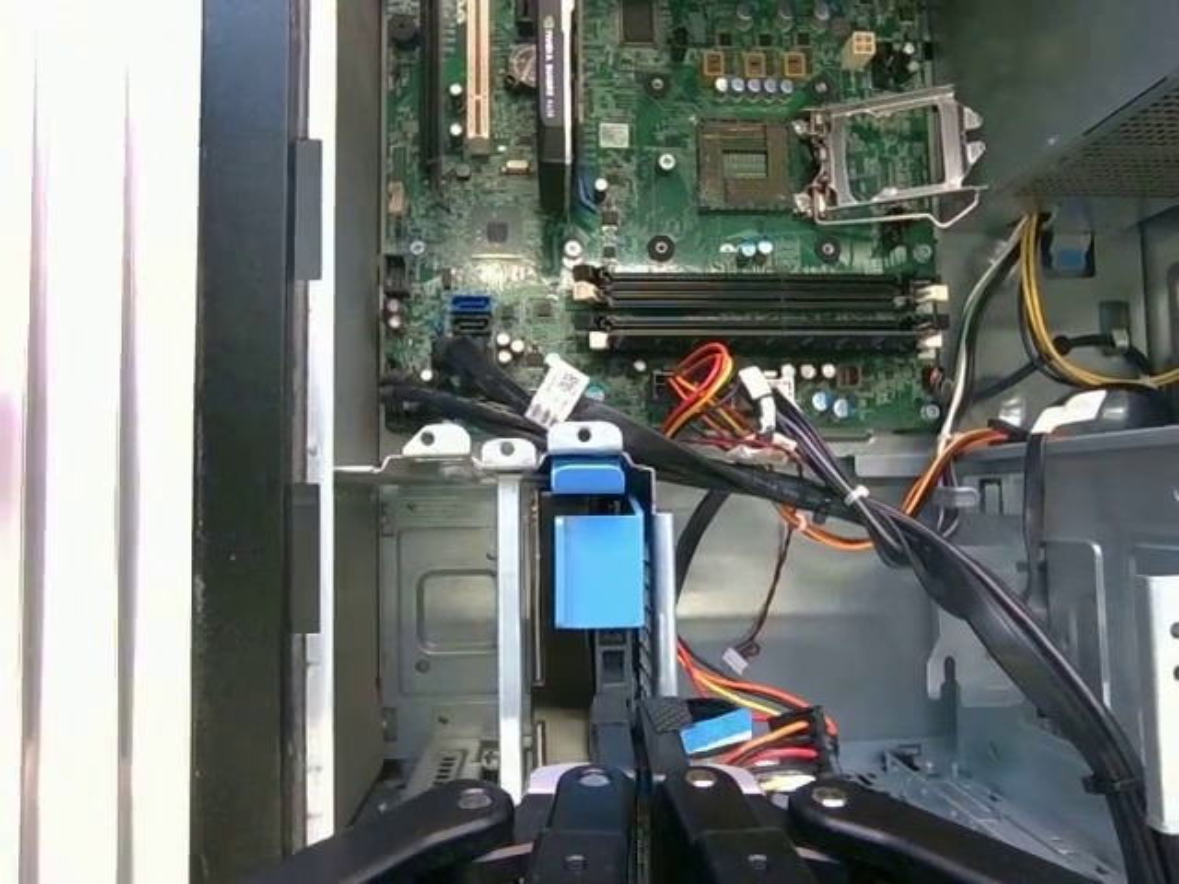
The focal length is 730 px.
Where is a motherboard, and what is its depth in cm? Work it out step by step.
Position in the image: (603, 164)
Endpoints: (385, 218), (923, 218)
Size in the image = 923 − 385 = 538 px
Physical size ≈ 22.9 cm
Depth = focal length × physical size / size in the image = 730 × 22.9 / 538 = 31.1 cm
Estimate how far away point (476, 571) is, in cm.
32.0
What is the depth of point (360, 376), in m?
0.27
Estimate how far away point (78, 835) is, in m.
0.31
